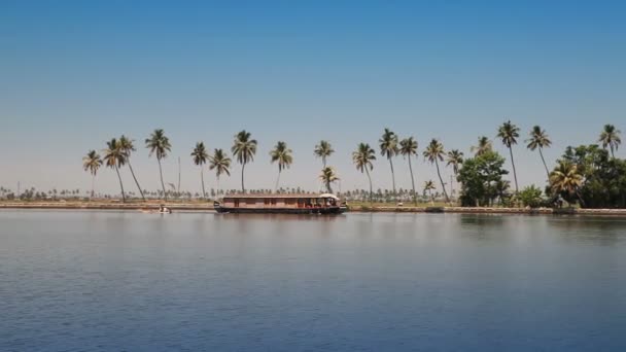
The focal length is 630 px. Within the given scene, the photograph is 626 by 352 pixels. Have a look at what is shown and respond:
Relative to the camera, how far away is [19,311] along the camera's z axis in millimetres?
29500

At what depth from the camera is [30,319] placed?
27812 mm

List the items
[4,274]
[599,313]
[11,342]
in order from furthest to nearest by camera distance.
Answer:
1. [4,274]
2. [599,313]
3. [11,342]

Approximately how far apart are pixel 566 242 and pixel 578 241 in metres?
2.04

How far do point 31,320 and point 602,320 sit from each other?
25994mm

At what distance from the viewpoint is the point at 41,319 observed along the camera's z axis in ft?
91.5

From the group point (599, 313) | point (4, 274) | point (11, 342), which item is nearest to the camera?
point (11, 342)

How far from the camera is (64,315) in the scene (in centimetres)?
2883

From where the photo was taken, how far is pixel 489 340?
25.8 metres

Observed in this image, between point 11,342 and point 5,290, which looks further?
point 5,290

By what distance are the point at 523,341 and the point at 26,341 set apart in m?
19.6

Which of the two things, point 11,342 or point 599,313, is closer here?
point 11,342

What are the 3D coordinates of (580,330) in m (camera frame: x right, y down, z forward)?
(11.64, 6.75, 27.41)

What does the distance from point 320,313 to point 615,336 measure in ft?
42.4

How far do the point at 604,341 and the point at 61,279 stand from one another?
30976 mm

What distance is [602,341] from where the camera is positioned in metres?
25.7

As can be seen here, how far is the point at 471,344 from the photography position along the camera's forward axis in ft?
82.2

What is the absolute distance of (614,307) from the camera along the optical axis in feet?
107

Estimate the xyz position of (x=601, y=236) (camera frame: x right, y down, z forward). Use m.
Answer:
(36.50, 7.61, 79.50)

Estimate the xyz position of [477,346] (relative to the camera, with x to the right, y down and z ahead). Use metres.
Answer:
(6.46, 6.71, 24.77)

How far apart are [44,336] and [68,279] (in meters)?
15.3

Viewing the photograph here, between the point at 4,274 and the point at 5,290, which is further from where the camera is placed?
the point at 4,274

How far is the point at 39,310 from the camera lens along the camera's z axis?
29812mm
